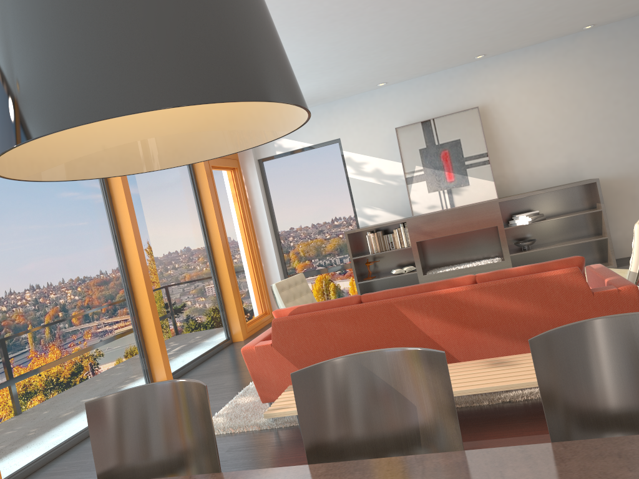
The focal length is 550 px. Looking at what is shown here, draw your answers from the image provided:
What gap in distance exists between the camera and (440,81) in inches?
318

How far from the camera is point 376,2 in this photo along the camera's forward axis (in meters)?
4.80

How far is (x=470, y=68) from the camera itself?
26.1 feet

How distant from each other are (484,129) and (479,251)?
5.95 ft

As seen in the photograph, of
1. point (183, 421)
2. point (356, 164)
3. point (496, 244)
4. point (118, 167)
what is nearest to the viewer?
point (118, 167)

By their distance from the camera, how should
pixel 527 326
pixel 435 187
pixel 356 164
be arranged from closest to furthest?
pixel 527 326 < pixel 435 187 < pixel 356 164

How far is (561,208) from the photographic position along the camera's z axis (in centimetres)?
764

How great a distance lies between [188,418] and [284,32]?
4.00 meters

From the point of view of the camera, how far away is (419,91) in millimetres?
8164

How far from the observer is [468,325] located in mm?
3528

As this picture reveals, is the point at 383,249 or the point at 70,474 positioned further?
the point at 383,249

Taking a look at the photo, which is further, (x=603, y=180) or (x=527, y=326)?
(x=603, y=180)

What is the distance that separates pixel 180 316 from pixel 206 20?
615 centimetres

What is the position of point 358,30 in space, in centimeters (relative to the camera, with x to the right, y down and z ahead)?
(38, -201, 545)

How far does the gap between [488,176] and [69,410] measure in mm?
5867

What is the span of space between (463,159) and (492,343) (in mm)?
4744

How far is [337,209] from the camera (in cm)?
871

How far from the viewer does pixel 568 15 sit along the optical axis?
6589 millimetres

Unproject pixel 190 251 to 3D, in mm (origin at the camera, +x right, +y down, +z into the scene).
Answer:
(-1671, 212, 7176)

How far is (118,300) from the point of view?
560cm

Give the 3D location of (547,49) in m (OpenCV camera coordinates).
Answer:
(3.16, -2.56, 7.66)

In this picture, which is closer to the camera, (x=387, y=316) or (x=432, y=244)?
(x=387, y=316)

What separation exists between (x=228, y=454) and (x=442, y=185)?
5.27 metres
